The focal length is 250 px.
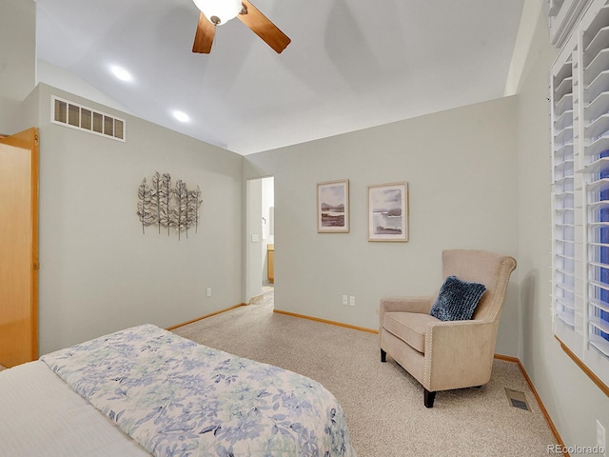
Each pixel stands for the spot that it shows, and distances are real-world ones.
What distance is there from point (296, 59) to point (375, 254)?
2453 mm

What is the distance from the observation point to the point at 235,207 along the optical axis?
411cm

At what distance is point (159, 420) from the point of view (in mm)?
838

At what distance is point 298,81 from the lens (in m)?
3.12

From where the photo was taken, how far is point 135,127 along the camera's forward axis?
2.84 metres

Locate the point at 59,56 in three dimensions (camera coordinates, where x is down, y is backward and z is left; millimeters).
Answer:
(-2511, -3613, 3582)

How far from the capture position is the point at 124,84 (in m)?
3.92

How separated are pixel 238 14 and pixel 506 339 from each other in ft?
11.7

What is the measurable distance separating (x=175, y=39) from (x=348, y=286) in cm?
364

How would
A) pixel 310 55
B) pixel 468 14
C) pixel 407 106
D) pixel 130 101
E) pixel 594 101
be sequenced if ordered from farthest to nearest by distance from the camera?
pixel 130 101
pixel 407 106
pixel 310 55
pixel 468 14
pixel 594 101

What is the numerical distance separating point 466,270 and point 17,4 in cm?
517

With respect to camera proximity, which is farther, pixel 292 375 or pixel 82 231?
pixel 82 231

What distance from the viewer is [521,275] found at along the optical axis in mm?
2236

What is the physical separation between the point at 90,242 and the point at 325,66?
123 inches

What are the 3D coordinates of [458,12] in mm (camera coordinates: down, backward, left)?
(-1822, -2090, -1299)

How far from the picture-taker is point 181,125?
482cm

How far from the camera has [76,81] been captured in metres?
4.02

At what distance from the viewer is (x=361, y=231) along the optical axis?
3188mm

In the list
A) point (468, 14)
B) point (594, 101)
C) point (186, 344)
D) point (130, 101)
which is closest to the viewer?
point (594, 101)

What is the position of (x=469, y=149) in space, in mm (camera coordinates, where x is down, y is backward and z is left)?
(-822, -2559, -1709)

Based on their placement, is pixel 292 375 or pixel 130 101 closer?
pixel 292 375

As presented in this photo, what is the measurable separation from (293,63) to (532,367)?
368 cm

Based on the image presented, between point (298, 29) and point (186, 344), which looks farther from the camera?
point (298, 29)
